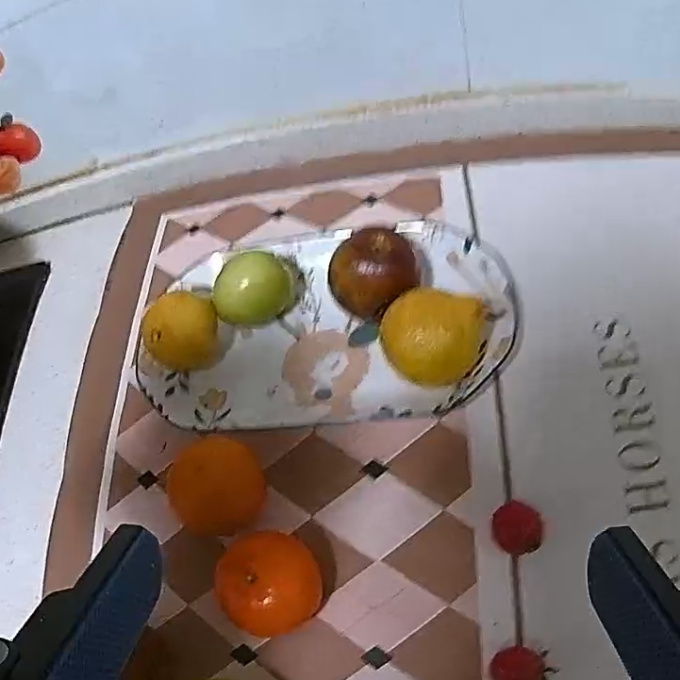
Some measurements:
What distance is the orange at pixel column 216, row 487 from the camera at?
12.9 in
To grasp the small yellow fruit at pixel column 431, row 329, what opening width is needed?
2.4 in
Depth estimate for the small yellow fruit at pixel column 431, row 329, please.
13.3 in
